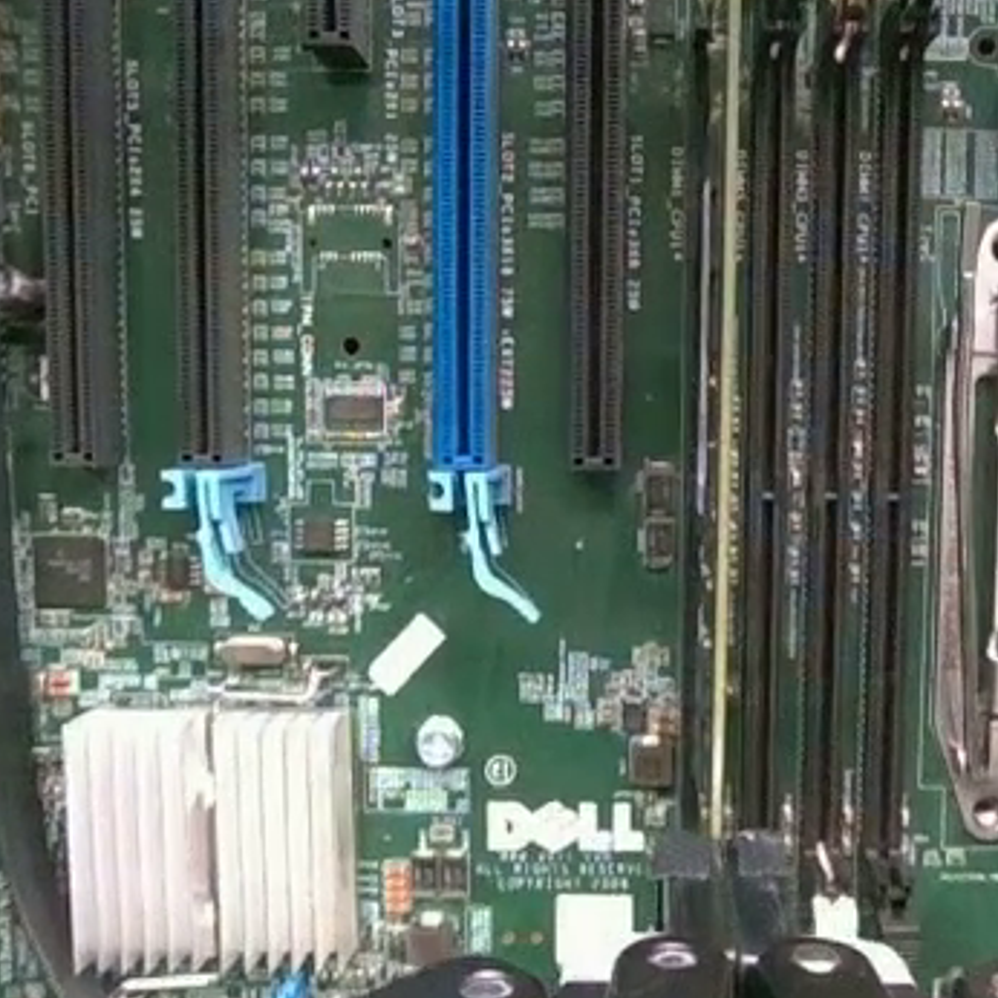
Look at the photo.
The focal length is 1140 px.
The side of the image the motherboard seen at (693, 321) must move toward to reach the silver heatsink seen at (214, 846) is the left.
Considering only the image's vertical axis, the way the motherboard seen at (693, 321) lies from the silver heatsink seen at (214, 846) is up.
